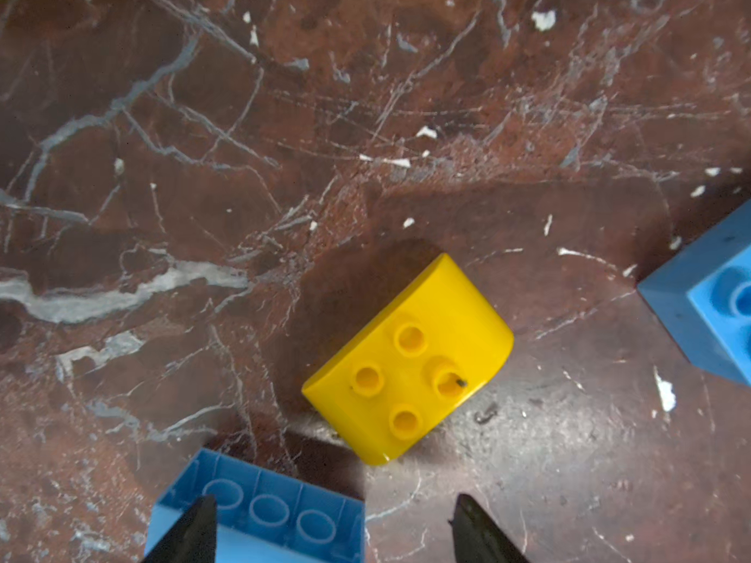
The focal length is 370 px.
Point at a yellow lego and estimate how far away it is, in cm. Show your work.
Location: (434, 346)
Edge pixels: (338, 431), (485, 299)
Span in pixels = sqrt((485 - 338)**2 + (431 - 299)**2) = 198 px
True span ~ 5.8 cm
Depth = focal length * true span / span in pixels = 370 * 5.8 / 198 = 10.8 cm
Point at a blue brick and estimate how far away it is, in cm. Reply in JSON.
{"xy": [289, 541], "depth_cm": 11.2}
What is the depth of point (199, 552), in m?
0.083
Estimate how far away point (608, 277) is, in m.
0.114
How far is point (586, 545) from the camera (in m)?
0.128
